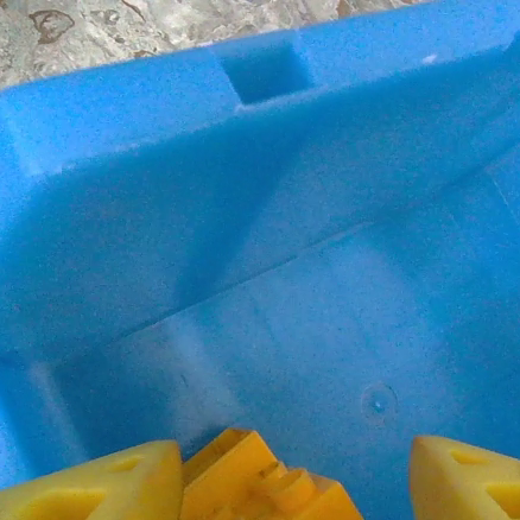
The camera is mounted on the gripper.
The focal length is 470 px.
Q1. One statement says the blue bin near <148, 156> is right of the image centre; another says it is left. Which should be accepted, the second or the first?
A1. the second

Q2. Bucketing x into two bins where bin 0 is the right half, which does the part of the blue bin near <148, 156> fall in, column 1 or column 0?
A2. column 1

